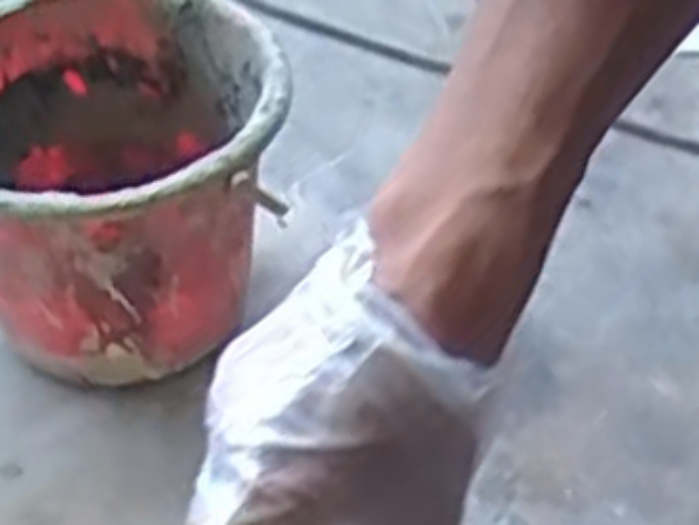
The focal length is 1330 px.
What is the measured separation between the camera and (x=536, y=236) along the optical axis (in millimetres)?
428

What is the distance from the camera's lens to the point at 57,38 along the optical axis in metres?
0.826

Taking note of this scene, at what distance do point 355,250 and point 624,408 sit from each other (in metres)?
0.387

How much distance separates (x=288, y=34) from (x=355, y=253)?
63.6 cm

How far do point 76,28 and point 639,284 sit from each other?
1.265ft

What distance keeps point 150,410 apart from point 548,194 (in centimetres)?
41.8

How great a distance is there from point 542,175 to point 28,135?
477mm

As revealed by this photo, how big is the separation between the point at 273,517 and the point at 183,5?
0.453 meters

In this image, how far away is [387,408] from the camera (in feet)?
1.387

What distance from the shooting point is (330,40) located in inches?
41.30

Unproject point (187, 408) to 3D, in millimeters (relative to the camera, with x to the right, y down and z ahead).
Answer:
(-96, 87, 783)

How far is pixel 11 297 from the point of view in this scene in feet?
2.443

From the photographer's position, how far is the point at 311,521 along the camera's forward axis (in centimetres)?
42.1

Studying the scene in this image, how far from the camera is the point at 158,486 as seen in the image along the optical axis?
2.443ft

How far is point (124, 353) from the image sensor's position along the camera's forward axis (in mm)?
764

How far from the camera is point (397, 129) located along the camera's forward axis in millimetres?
971

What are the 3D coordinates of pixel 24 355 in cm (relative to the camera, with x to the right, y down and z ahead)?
(-20.1, 5.7, 80.4)

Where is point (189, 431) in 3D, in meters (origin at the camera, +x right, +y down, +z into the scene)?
(-0.094, 0.099, 0.774)
